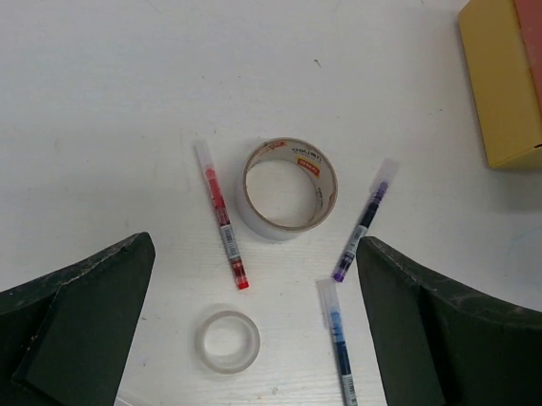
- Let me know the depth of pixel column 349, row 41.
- I'd say 42.2 cm.
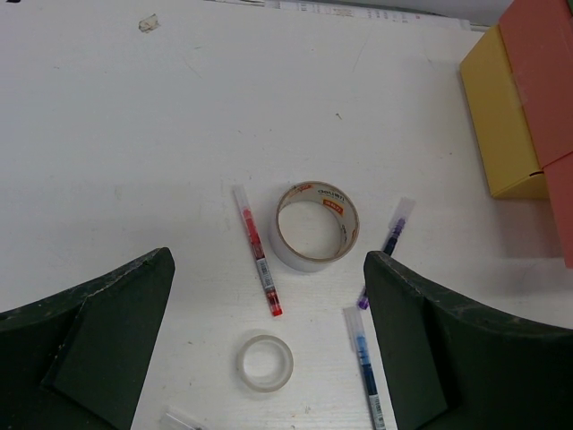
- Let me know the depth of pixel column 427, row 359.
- I'd say 8.7 cm.
